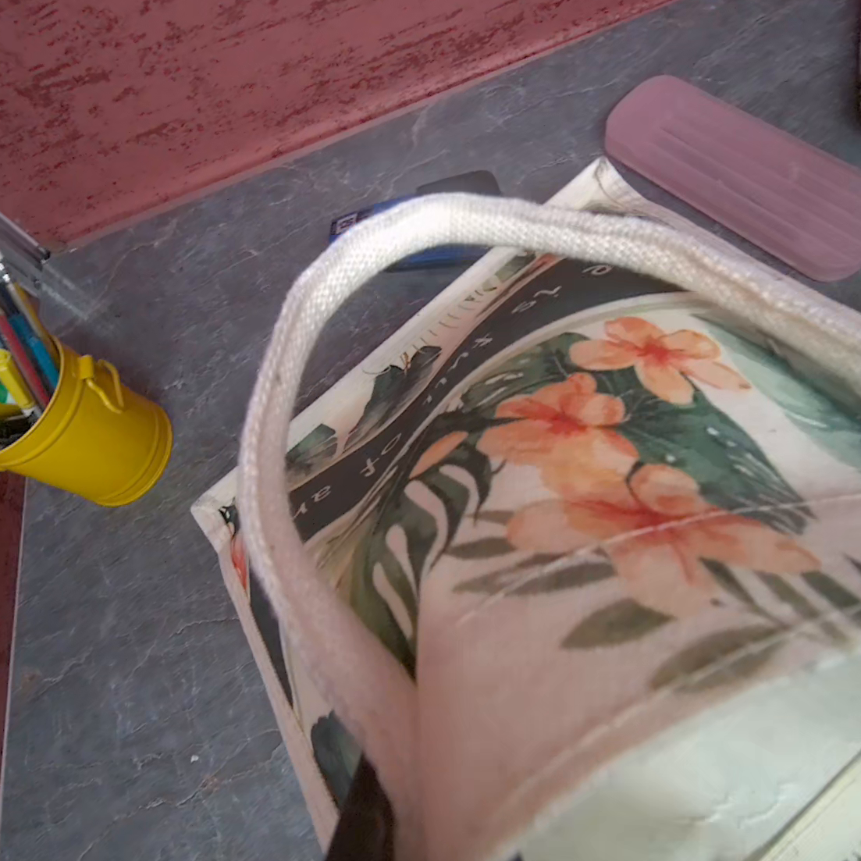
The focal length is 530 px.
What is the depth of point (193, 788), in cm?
35.6
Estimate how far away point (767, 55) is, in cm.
44.0
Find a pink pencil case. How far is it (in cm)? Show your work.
Location: (791, 197)
Edges: (726, 226), (775, 127)
Span in pixels = √((775 - 726)² + (226 - 127)²) = 110 px
Physical span ≈ 8.2 cm
Depth = focal length × physical span / span in pixels = 530 × 8.2 / 110 = 39.5 cm
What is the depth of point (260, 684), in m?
0.37
